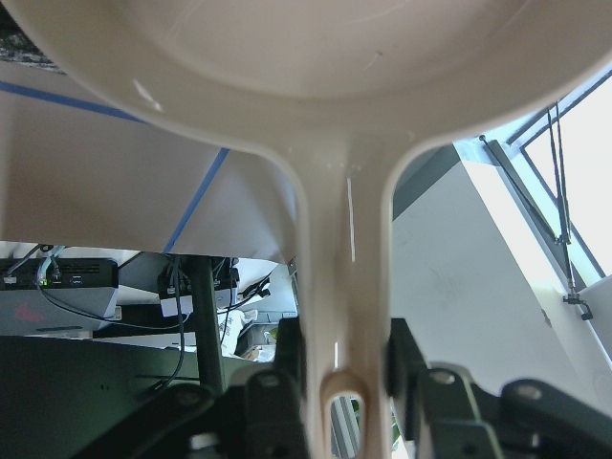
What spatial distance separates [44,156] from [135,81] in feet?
1.16

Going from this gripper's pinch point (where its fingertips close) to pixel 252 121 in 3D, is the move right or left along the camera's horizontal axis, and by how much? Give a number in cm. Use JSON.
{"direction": "left", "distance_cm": 3.2}

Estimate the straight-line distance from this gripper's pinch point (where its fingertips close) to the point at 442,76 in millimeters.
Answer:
108

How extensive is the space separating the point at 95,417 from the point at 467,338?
1.39 meters

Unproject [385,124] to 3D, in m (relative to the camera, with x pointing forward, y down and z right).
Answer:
(0.152, -0.035, 0.025)

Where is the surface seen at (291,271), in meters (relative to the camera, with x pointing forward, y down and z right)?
(0.751, 0.071, -0.038)

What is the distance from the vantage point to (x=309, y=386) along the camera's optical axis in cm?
14.3

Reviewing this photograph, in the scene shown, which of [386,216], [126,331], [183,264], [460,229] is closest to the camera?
[386,216]

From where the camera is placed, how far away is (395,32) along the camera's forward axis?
17.5 cm

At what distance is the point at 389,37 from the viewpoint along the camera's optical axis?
17.6 centimetres

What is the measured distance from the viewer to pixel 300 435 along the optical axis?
0.08 meters

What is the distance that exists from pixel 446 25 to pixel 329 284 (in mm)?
110

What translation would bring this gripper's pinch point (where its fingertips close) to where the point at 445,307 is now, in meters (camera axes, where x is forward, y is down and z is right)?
(1.590, 0.270, 0.504)

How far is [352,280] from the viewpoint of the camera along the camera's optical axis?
14.6 cm

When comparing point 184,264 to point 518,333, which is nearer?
point 184,264

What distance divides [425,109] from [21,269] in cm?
68.8

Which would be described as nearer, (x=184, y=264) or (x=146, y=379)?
(x=146, y=379)

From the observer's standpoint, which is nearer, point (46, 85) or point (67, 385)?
point (46, 85)

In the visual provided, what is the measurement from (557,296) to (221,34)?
1615 mm

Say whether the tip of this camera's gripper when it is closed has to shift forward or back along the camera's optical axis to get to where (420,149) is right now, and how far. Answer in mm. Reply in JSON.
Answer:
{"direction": "back", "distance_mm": 20}

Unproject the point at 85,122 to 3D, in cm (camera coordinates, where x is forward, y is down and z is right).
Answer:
(41.4, -9.8, -21.2)

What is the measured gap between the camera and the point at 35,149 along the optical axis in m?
0.43

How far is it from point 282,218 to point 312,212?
19.25 inches

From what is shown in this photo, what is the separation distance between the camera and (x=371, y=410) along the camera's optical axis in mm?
146

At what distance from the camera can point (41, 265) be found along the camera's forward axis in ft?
2.14

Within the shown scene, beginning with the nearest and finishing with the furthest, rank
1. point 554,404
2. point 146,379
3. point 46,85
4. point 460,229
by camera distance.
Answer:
1. point 554,404
2. point 46,85
3. point 146,379
4. point 460,229

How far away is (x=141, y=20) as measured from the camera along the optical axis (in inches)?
6.58
